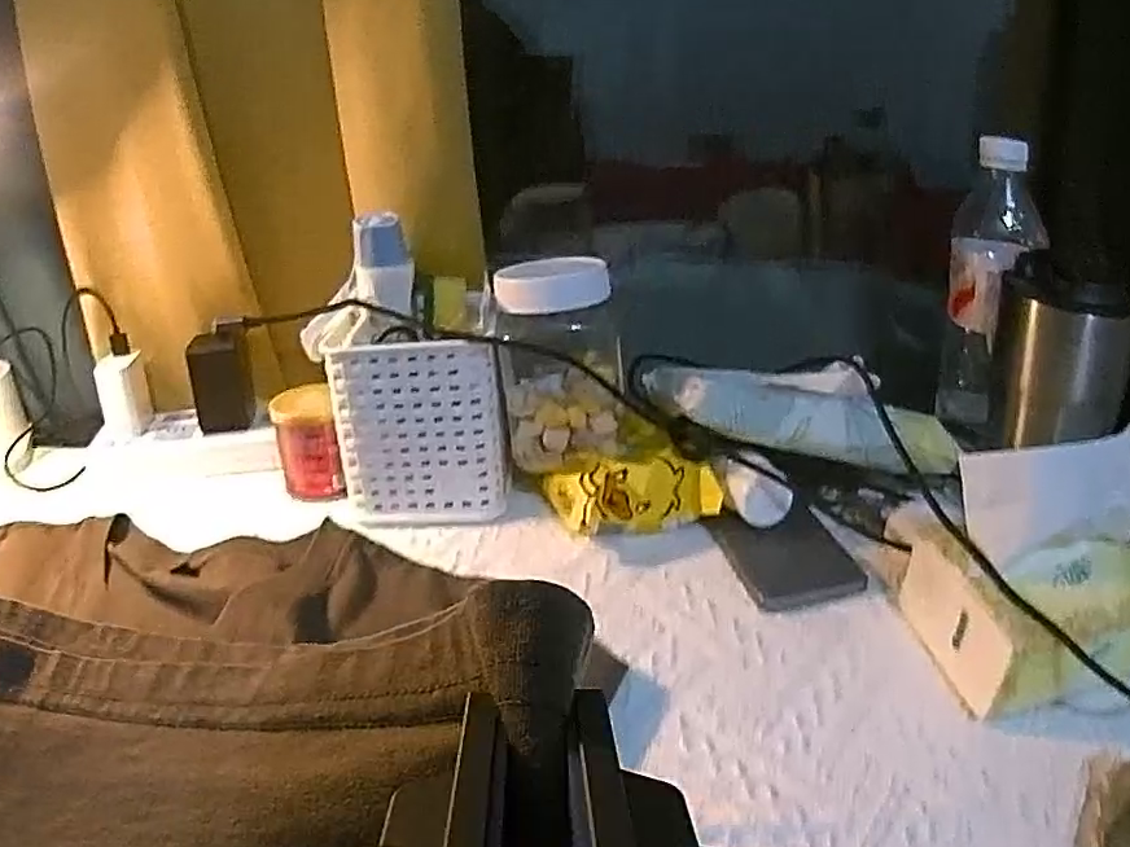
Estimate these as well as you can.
Would the test x > width / 2 evaluate to true for the phone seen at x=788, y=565?
yes
If someone blew on the phone from the side facing away from the middle of the photo, which way would it drift in the image, right or left?
left
